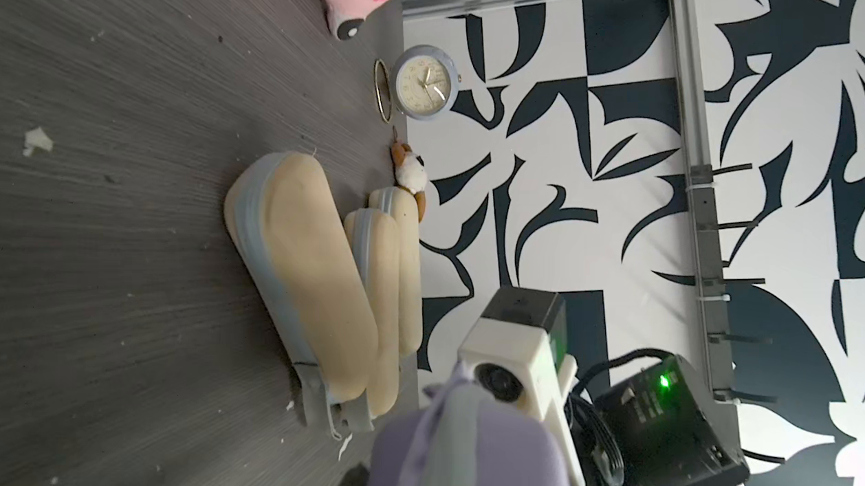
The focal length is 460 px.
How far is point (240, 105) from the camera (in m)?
0.29
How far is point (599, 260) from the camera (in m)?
0.73
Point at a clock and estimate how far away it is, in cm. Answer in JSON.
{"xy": [426, 80], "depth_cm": 58.7}
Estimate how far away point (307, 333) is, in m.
0.30
